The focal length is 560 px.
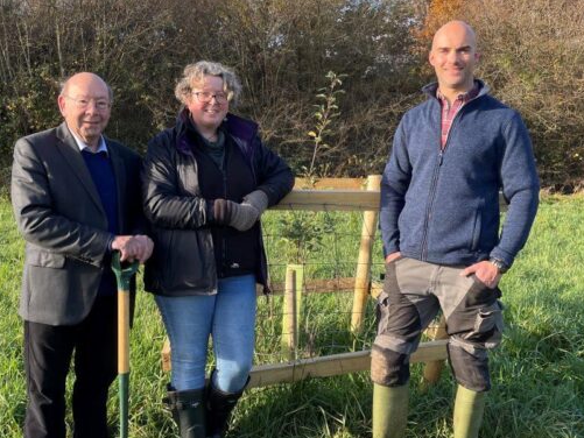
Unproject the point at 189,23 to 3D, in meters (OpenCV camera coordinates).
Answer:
(-2.24, -4.27, 12.47)

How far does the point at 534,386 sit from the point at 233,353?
187 centimetres

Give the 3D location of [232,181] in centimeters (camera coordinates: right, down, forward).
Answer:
(-26, -17, 252)

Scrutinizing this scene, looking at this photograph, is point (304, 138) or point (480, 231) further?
point (304, 138)

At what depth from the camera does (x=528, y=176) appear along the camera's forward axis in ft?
7.53

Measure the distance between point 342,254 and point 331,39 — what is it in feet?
34.0

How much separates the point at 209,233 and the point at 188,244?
99 millimetres

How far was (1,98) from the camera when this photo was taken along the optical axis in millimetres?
10913

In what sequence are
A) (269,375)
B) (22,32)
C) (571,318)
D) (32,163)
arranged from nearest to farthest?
(32,163) < (269,375) < (571,318) < (22,32)

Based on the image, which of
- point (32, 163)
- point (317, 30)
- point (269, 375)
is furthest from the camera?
point (317, 30)

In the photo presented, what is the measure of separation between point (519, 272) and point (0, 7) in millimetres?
10617

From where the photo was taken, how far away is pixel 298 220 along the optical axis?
3.34m

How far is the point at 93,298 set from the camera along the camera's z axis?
2.31 metres

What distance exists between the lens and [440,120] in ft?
8.11

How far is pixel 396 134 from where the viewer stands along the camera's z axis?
263 centimetres

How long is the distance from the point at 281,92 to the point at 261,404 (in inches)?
424

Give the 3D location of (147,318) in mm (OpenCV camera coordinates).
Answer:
(-984, 680, 3863)

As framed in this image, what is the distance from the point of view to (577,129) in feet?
48.2

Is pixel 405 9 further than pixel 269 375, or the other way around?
pixel 405 9

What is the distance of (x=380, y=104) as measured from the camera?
14.1 meters

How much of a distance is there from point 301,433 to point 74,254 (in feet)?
4.78

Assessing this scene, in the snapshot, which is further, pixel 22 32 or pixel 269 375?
pixel 22 32

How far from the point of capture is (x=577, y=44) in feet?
46.3
